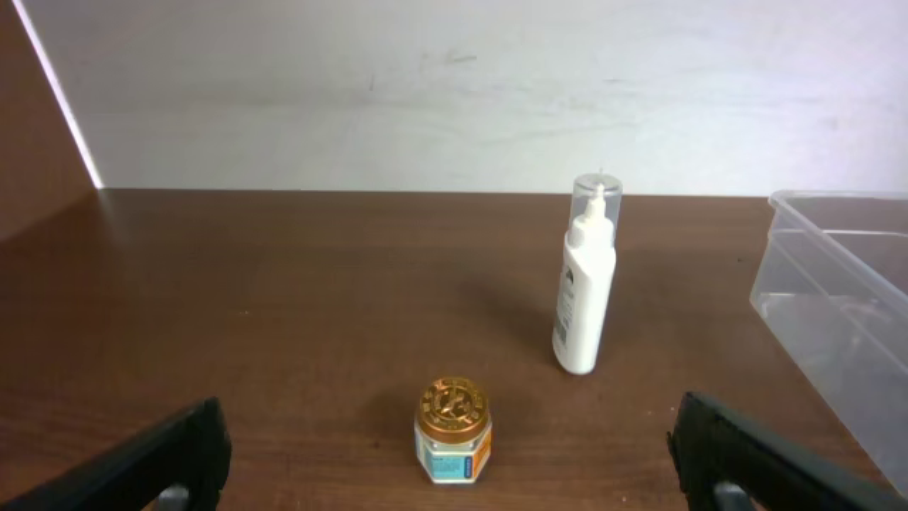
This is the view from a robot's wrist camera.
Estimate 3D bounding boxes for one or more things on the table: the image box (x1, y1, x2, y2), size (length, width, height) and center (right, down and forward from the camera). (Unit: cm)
- small jar with gold lid: [414, 378, 492, 484]; [4.1, 3.6, 5.1]; [0.0, 10.5, 26.8] cm

